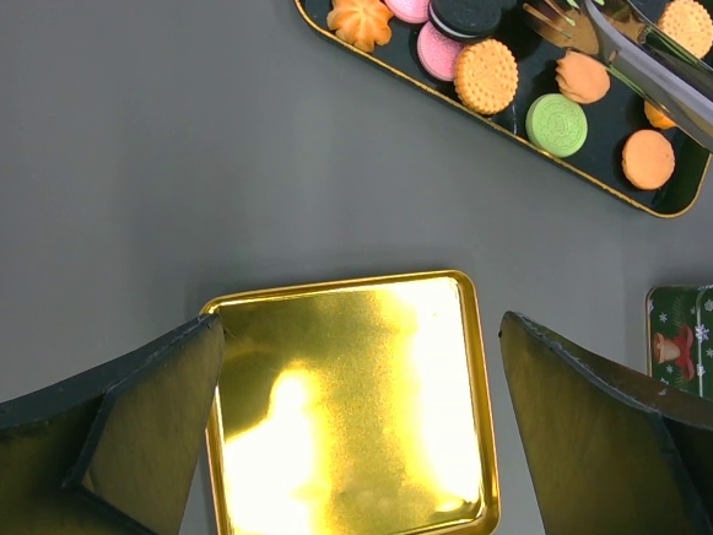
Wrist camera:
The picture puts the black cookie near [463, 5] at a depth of 29.6 cm.
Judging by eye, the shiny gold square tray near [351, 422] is 30.4 cm from the camera.
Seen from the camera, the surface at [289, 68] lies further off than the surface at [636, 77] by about 5.6 cm.
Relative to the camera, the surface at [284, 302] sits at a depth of 29.7 cm.
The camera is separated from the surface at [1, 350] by 26.5 cm.
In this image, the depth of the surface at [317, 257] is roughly 30.4 cm.
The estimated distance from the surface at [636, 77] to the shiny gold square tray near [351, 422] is 25.4 cm.
